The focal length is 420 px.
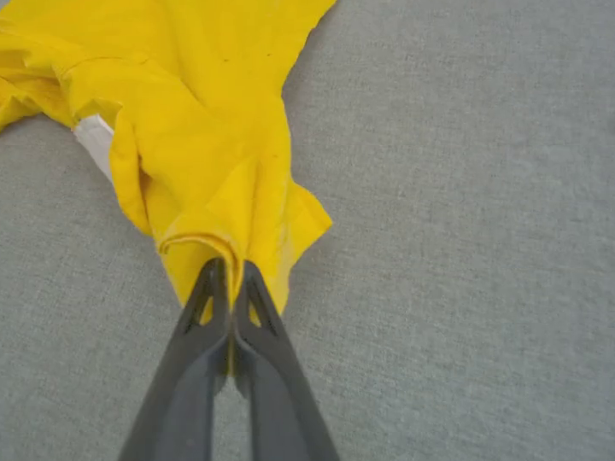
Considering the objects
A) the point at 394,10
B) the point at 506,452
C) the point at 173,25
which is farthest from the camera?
the point at 394,10

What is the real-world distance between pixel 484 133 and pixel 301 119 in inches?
3.63

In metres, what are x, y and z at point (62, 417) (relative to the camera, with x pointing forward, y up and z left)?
(0.174, -0.087, 0.111)

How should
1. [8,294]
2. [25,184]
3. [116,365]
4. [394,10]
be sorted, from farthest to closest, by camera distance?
1. [394,10]
2. [25,184]
3. [8,294]
4. [116,365]

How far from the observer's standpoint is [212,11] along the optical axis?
0.268m

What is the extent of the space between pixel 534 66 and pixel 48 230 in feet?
0.935

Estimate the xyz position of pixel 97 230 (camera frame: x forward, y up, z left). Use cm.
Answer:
(21.6, 0.0, 11.5)

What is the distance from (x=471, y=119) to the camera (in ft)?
0.775

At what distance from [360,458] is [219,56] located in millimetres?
218

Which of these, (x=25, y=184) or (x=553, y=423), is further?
(x=25, y=184)

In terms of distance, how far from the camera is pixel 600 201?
0.208 meters

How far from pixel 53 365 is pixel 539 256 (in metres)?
0.223

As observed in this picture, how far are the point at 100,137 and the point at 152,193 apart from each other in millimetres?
45

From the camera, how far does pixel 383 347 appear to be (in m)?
0.180

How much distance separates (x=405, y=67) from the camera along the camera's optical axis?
263 mm

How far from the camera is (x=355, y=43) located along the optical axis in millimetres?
278

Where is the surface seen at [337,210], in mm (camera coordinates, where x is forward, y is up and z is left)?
(212, 10, -14)

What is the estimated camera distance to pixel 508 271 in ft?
0.633

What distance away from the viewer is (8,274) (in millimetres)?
208

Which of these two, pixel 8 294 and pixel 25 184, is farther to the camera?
pixel 25 184

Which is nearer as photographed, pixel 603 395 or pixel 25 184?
pixel 603 395

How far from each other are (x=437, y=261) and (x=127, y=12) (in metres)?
0.254

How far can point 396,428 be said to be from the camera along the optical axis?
0.547 ft
